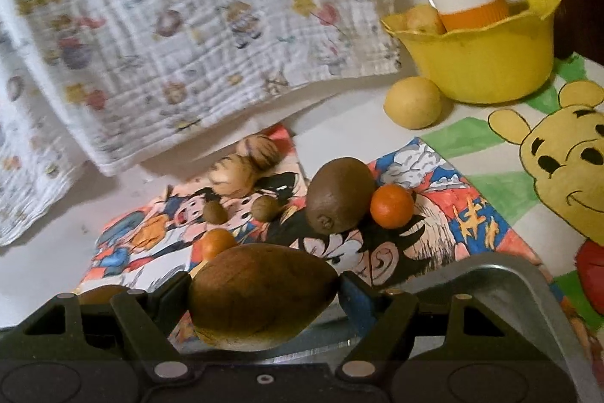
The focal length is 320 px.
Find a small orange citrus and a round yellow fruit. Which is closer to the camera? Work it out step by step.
Small orange citrus: at (392, 207), depth ≈ 21.6 cm
Round yellow fruit: at (413, 102), depth ≈ 28.5 cm
Depths: 21.6 < 28.5
Closer: small orange citrus
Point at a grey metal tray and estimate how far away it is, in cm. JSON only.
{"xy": [526, 282], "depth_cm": 11.9}
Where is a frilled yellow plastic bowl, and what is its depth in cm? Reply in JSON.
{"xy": [484, 63], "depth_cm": 21.8}
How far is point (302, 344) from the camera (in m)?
0.178
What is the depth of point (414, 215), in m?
0.227
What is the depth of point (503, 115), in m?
0.245
